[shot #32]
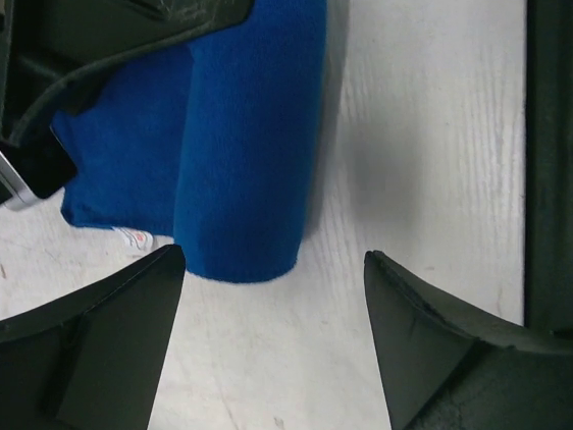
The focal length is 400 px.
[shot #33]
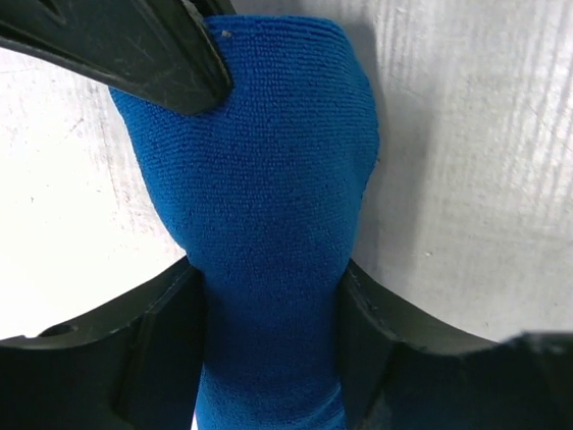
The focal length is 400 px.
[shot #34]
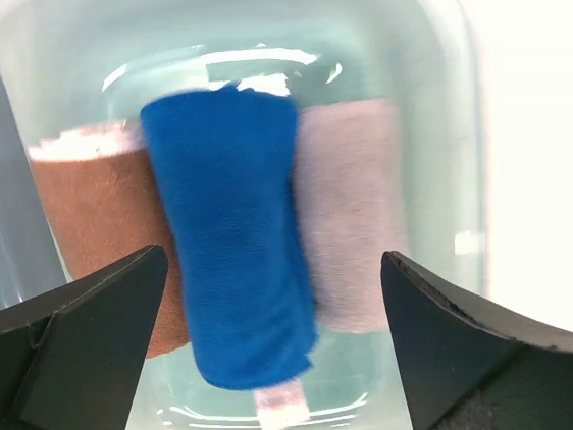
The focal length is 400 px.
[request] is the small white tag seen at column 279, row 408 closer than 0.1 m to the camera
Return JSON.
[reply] {"result": false}
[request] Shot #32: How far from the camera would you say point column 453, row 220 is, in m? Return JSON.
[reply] {"result_m": 0.189}
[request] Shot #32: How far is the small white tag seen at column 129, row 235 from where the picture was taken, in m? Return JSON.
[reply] {"result_m": 0.249}
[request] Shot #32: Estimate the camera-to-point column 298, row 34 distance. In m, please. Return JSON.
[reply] {"result_m": 0.157}
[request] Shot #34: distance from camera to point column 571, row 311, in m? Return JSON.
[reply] {"result_m": 0.284}
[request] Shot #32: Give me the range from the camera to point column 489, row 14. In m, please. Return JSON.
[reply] {"result_m": 0.162}
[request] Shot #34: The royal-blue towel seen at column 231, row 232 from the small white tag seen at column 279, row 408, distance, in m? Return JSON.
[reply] {"result_m": 0.099}
